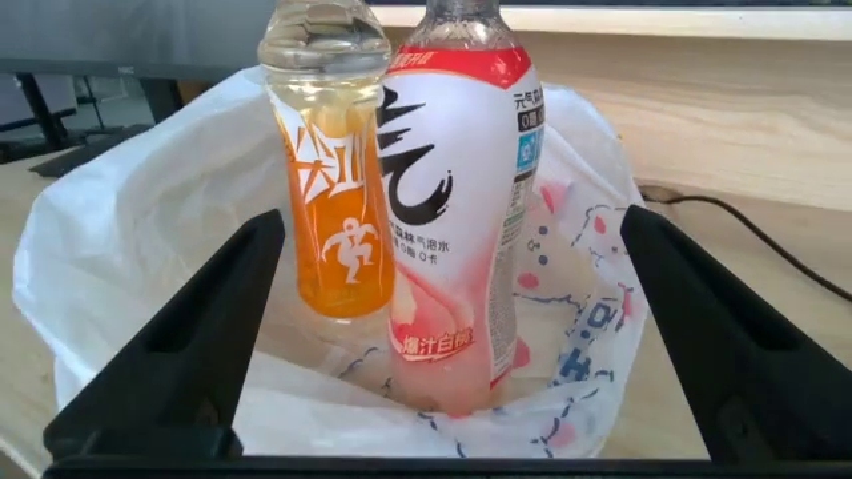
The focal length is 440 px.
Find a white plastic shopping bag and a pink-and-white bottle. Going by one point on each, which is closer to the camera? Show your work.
White plastic shopping bag: at (120, 266), depth ≈ 18.2 cm
Pink-and-white bottle: at (453, 212), depth ≈ 15.7 cm
Compare the depths: 15.7 < 18.2
Closer to the camera: pink-and-white bottle
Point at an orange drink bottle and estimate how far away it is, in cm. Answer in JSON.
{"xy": [328, 173], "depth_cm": 22.4}
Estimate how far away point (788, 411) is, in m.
0.066
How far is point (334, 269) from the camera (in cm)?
25.1
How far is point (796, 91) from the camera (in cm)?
40.6
